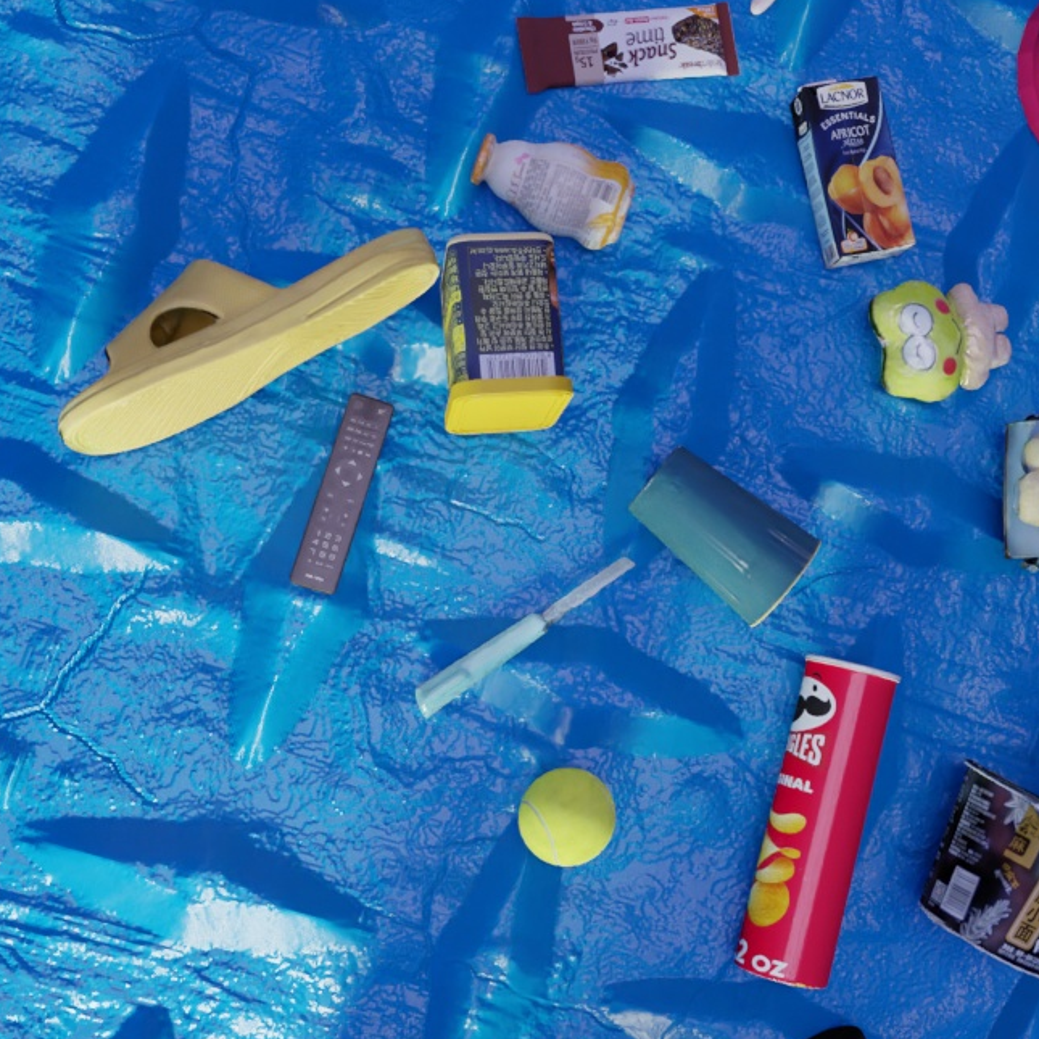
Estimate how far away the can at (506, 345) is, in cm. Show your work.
Opposite edges: (503, 232), (509, 432)
True size across the view ≈ 13.2 cm
Apparent size = √((509 - 503)² + (432 - 232)²) = 200 px
Focal length ≈ 1480 px
Distance = focal length × true size / apparent size = 1480 × 13.2 / 200 = 97.7 cm
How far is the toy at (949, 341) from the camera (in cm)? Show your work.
Opposite edges: (870, 317), (1008, 318)
True size across the view ≈ 10.2 cm
Apparent size = √((1008 - 870)² + (318 - 317)²) = 138 px
Distance = focal length × true size / apparent size = 1480 × 10.2 / 138 = 109.4 cm
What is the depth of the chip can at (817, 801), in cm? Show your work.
Opposite edges: (853, 662), (779, 982)
True size across the view ≈ 23.0 cm
Apparent size = √((853 - 779)² + (982 - 662)²) = 328 px
Distance = focal length × true size / apparent size = 1480 × 23.0 / 328 = 103.8 cm
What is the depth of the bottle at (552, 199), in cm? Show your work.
Opposite edges: (477, 155), (628, 211)
True size across the view ≈ 11.1 cm
Apparent size = √((628 - 477)² + (211 - 155)²) = 161 px
Distance = focal length × true size / apparent size = 1480 × 11.1 / 161 = 102.0 cm
